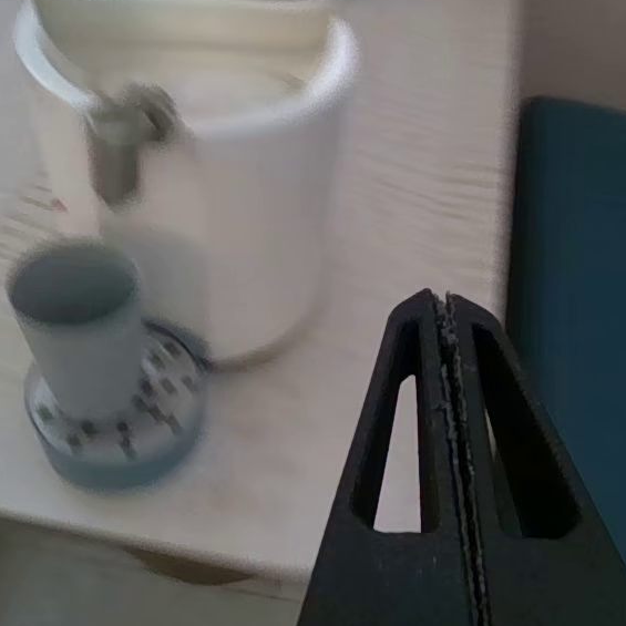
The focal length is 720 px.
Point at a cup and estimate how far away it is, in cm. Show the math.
Position in the image: (73, 284)
Endpoints: (54, 243), (125, 409)
Size in pixels = √((125 − 54)² + (409 − 243)²) = 181 px
Real size ≈ 11.8 cm
Distance from the camera = focal length × real size ÷ size in pixels = 720 × 11.8 ÷ 181 = 46.9 cm
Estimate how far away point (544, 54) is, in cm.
139.4
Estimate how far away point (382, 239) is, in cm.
67.7
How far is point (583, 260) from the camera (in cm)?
112.9
